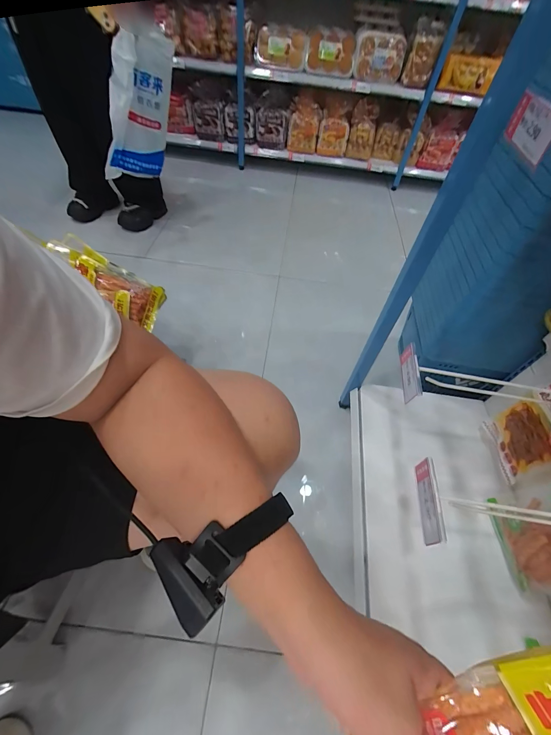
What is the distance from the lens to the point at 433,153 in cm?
174.4

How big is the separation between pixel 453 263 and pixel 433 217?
233 millimetres

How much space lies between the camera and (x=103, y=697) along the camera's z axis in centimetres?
53.9

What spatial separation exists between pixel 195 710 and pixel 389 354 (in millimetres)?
987

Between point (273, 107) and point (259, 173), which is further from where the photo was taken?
point (259, 173)

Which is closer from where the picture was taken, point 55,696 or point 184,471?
point 184,471

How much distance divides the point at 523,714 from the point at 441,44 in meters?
2.280

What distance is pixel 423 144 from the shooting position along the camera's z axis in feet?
5.643

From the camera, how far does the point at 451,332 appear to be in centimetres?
70.7

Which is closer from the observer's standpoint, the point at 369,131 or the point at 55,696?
the point at 55,696

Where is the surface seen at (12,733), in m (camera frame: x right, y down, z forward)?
(-0.431, 0.600, 0.494)

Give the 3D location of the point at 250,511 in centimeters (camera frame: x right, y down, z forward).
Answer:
(-1.9, 10.8, 22.7)

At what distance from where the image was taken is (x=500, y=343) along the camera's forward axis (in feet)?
2.281

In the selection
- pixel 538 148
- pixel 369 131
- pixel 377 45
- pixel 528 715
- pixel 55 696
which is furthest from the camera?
pixel 369 131

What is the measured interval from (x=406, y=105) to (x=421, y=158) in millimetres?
327

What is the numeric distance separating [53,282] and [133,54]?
103.8cm

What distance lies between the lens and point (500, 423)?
2.224 feet

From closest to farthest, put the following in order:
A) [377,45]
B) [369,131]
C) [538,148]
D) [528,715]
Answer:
[528,715] < [538,148] < [377,45] < [369,131]

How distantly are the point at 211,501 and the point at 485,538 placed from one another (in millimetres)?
669

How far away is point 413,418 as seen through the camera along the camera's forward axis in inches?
30.34

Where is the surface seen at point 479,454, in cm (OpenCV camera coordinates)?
(48.6, 20.8, 71.8)

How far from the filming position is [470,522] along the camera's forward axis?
0.636 m

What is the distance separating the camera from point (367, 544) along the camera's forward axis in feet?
2.008
